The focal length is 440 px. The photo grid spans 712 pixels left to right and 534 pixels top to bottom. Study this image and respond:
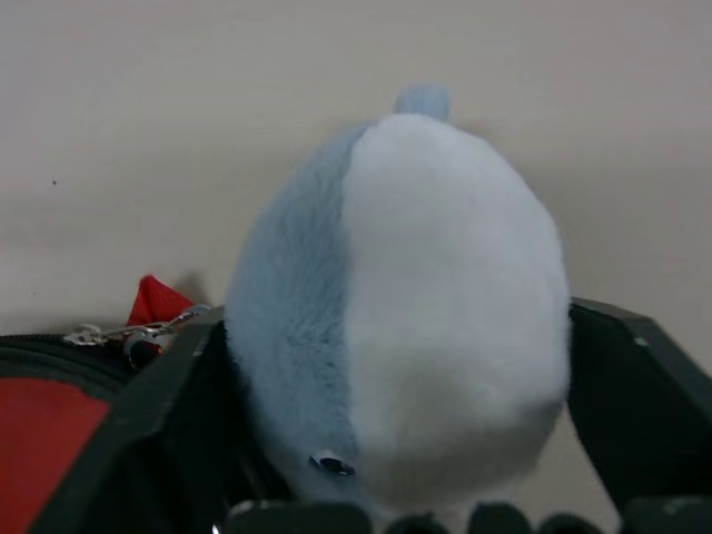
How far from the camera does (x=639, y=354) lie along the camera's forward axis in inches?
2.76

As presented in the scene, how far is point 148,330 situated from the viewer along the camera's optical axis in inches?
4.47

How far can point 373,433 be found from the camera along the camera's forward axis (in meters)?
0.069

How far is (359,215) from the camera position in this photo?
2.74 inches

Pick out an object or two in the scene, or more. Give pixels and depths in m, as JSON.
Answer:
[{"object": "small blue-and-white plush toy", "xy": [401, 302], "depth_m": 0.068}]

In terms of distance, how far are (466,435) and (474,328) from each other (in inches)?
0.70

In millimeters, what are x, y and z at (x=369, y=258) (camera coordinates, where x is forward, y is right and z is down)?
(69, 3, -1)

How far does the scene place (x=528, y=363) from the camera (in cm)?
7.2

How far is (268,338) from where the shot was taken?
7.4 centimetres

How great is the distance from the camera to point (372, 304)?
6.8cm

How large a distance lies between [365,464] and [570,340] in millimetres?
46

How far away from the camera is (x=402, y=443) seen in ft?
0.228

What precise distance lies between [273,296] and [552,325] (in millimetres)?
49

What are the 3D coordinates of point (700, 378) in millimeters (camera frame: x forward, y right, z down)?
(64, 52, 17)
